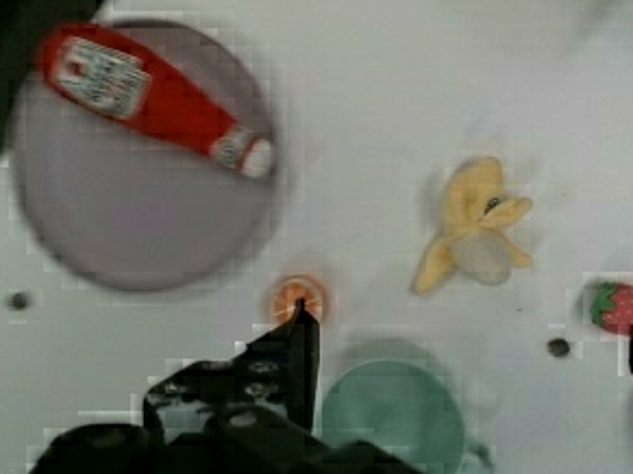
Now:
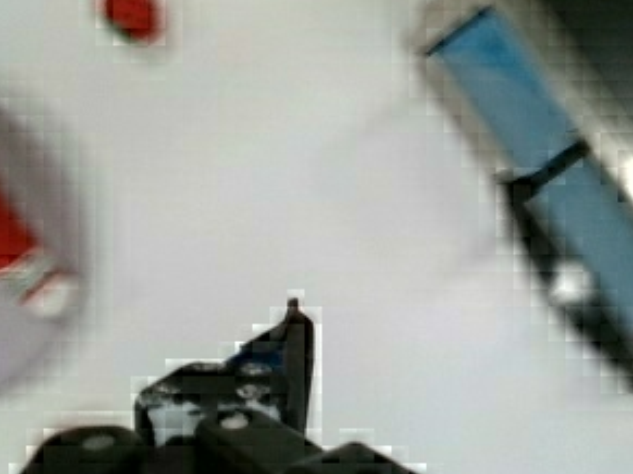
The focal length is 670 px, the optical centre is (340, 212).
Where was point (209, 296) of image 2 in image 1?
out of view
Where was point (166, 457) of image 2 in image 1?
on the gripper
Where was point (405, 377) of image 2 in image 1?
out of view
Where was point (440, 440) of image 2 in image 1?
out of view
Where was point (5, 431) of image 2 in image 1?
out of view
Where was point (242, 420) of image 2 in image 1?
on the gripper
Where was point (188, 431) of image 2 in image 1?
on the gripper
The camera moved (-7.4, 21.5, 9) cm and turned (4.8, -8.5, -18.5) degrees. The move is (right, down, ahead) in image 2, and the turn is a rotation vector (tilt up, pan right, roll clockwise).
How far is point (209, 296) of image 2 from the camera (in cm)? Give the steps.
Same point in image 1: out of view, so can't triangulate
Depth by eye: about 48.7 cm
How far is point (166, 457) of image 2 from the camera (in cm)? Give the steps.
Same point in image 1: it moves with the camera, so can't triangulate
Depth by eye: about 10.1 cm
